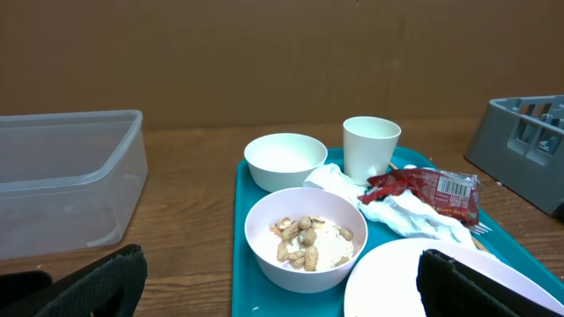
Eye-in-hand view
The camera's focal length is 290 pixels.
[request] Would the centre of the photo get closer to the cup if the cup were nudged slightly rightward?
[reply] No.
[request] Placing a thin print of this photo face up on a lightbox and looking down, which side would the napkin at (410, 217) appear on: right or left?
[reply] Right.
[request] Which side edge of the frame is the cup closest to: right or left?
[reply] Right.
